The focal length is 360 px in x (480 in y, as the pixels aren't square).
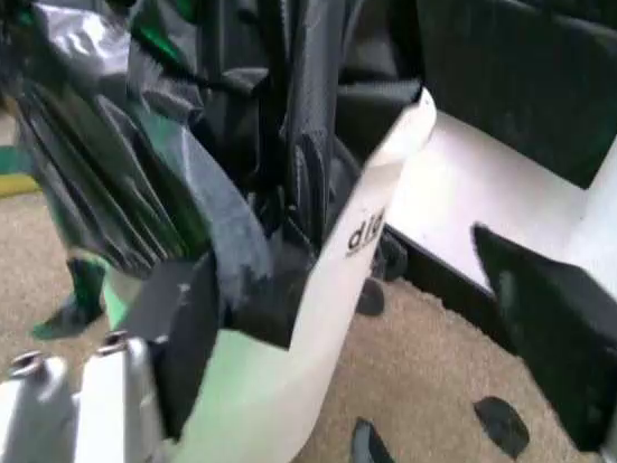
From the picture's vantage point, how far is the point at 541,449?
0.425m

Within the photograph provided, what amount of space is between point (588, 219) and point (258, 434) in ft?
1.418

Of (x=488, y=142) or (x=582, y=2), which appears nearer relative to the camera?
(x=582, y=2)

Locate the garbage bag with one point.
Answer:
(218, 153)

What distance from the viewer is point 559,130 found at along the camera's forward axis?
40.0 cm

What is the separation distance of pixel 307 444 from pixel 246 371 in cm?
16.2

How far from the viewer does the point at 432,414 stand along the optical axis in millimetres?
433

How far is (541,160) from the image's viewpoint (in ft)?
1.375

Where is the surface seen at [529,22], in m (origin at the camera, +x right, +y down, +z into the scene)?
(0.243, -0.172, 0.395)

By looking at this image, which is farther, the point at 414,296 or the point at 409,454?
the point at 414,296

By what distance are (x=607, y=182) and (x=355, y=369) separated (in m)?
0.341

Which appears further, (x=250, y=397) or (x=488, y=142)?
(x=488, y=142)

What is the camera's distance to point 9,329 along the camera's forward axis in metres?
0.388

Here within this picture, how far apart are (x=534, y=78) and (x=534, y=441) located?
324 millimetres

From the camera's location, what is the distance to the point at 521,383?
0.489m

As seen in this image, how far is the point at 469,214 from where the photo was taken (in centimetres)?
51.5

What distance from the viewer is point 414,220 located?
567 millimetres

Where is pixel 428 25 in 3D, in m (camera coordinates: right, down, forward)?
(0.149, -0.192, 0.451)

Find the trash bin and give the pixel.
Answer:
(333,298)
